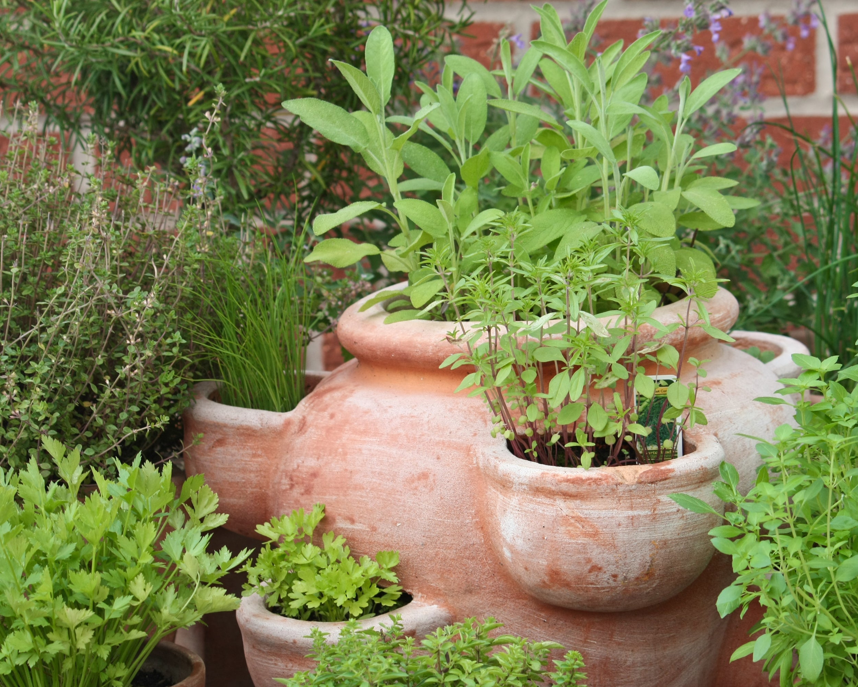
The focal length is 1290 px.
What depth would a depth sensor at the camera report for the sage leaf seen at (329,122)?
Depth: 92.4 cm.
From where this photo was taken, how far away is the small terracotta pot seen at (602,526)?
The camera is 79.3 cm from the small terracotta pot seen at (602,526).
The sage leaf seen at (329,122) and pixel (786,544): distance?
The distance is about 42.9 cm.
Tell me how far into the scene the terracotta pot lip seen at (436,344) sits, measured from the camera.
Looks like 88.0 cm.
Farther one, pixel (786,544) or the seedling in pot pocket seen at (320,574)?
It would be the seedling in pot pocket seen at (320,574).
How far is the chive plant seen at (258,325) to the seedling in pot pocket seen at (320,574)?
21.4 cm or so.
The chive plant seen at (258,325) is how far from the camera?
Depth: 97.8 cm.
Could you estimate how far pixel (461,500) is from the camera?
It's about 85.5 cm away.
